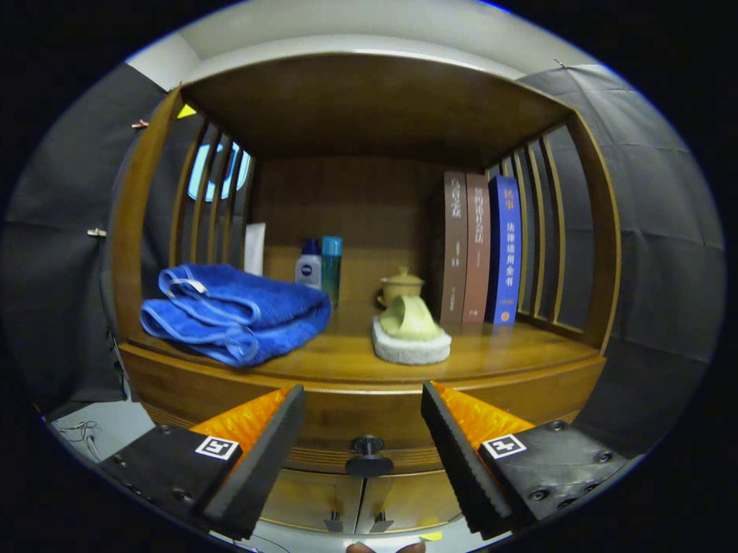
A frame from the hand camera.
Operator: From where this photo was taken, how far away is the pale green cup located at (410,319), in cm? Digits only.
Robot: 22
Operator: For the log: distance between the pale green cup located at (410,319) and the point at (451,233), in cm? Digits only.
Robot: 19
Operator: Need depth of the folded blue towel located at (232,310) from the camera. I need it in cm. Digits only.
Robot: 21
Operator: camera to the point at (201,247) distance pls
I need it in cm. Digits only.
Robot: 33
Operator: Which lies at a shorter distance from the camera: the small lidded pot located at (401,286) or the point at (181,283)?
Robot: point at (181,283)
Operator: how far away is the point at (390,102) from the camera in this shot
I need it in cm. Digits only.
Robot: 28
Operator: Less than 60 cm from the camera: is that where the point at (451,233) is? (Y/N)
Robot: Y
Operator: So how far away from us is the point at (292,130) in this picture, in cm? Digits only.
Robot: 36
